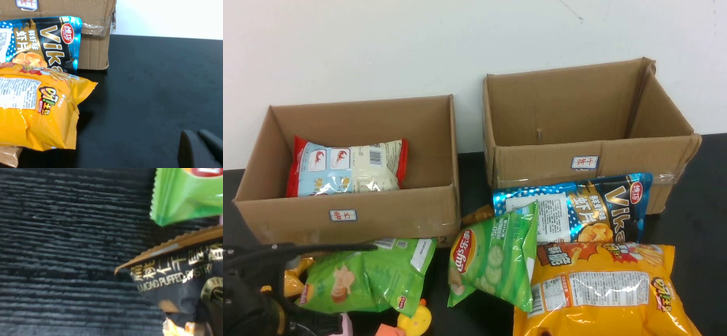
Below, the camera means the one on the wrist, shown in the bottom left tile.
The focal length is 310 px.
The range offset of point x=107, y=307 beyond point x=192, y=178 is 49 mm.
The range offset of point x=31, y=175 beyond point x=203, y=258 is 89 mm.
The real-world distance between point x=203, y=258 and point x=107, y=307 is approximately 107 mm.
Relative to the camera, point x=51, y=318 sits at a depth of 210 mm.
